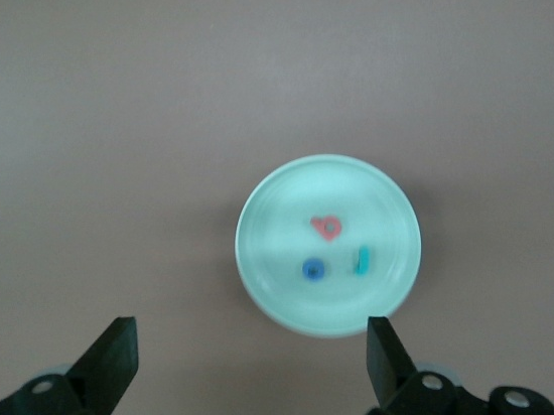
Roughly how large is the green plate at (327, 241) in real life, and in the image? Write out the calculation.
Real size ≈ 19.5 cm
Opposite edges: (236, 246), (420, 246)
Size in the image = 420 - 236 = 184 px
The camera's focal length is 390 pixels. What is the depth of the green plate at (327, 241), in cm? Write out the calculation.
Depth = focal length * real size / size in the image = 390 * 19.5 / 184 = 41.3 cm
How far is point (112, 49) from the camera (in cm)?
43.6
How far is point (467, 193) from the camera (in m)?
0.422
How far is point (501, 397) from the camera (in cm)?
9.6
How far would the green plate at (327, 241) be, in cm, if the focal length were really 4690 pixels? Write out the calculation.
Depth = focal length * real size / size in the image = 4690 * 19.5 / 184 = 497.0 cm
